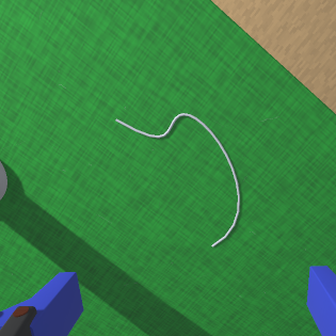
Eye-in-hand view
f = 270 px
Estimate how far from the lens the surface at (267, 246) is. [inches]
13.9 inches
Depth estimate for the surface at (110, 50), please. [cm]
34.2 centimetres
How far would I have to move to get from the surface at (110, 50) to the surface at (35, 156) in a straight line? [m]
0.169 metres
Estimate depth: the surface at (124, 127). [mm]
357 millimetres
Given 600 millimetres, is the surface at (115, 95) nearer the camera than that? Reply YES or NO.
YES
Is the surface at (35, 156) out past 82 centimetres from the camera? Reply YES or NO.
NO
